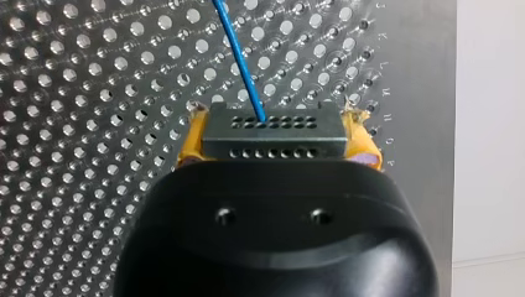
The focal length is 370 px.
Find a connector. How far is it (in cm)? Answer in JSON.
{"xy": [273, 145], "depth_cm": 12.3}
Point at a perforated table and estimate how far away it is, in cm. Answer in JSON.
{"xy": [76, 111], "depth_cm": 28.7}
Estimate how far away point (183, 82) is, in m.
0.28
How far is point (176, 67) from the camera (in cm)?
26.9
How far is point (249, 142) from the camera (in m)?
0.12
